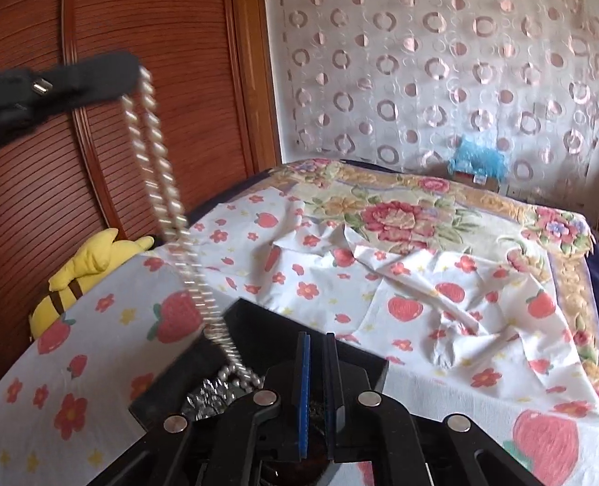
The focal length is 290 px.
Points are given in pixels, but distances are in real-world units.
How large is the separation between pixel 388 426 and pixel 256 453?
0.036 m

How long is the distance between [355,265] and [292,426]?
69.6 cm

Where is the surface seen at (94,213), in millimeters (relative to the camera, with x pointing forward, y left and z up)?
(756, 667, 113)

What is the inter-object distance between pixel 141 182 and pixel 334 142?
1.519 m

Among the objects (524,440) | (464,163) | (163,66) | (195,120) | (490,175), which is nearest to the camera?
(524,440)

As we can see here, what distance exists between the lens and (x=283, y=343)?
0.208m

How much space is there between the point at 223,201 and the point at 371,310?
702 mm

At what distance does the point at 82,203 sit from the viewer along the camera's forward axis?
71.2cm

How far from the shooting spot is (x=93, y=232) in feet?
2.517

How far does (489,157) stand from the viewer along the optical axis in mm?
1445

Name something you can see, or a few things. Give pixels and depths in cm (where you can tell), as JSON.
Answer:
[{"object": "strawberry-print sheet", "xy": [456, 311], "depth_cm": 54.3}, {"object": "necklace", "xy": [163, 191]}, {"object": "yellow plush toy", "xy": [85, 274], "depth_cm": 52.7}, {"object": "black box", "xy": [266, 326], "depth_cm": 21.3}, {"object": "wooden wardrobe", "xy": [85, 144], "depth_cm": 64.1}]

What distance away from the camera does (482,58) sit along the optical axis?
117.9 centimetres

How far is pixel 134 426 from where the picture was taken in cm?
18.2

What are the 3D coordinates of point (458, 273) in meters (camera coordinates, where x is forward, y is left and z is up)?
(0.676, -0.422, -0.073)

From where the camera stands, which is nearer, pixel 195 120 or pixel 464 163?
pixel 195 120

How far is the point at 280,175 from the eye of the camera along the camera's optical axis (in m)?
1.234

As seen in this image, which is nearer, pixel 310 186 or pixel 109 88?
pixel 109 88

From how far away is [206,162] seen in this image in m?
1.096
